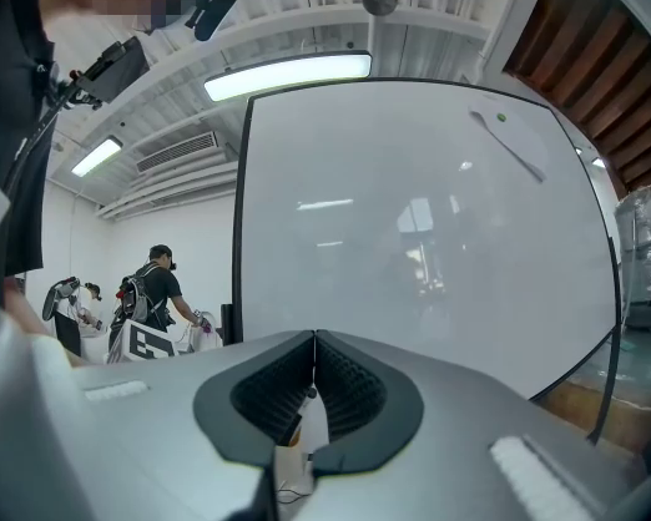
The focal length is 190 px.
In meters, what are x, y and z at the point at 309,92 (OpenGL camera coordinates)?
(-0.038, 0.454, -0.396)

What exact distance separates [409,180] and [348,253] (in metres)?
0.20

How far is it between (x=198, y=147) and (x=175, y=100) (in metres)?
0.54

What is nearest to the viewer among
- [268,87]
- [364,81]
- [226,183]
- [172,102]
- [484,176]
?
[484,176]

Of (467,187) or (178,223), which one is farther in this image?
(178,223)

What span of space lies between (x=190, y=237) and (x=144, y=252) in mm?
1028

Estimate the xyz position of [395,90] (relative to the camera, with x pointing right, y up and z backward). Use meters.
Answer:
(0.201, 0.456, -0.379)

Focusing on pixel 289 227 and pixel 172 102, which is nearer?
pixel 289 227

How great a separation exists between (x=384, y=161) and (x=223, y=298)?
2227mm

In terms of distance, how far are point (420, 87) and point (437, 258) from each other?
487 mm

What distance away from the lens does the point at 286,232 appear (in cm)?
35.1

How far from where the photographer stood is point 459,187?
33.7cm

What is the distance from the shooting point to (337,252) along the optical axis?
13.48 inches

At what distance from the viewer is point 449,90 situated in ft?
1.21

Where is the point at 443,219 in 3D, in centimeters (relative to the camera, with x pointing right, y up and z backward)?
(23.3, 7.5, -33.4)

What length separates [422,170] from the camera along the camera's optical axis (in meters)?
0.35

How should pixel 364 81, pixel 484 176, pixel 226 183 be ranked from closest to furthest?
pixel 484 176 → pixel 364 81 → pixel 226 183

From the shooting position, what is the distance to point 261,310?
0.33 m

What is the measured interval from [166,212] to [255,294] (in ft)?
10.24

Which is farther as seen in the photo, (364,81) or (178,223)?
(178,223)

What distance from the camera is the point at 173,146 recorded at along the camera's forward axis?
4.864 ft

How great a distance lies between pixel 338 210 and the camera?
0.35 meters

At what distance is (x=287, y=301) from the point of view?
336mm
